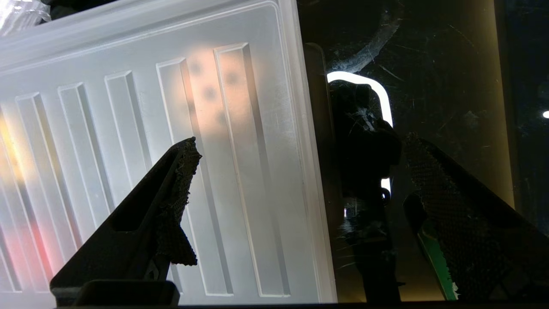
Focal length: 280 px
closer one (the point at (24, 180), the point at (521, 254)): the point at (521, 254)
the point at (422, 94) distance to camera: 16.6 centimeters
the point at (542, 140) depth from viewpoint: 15.8 centimeters
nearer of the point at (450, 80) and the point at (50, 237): the point at (450, 80)
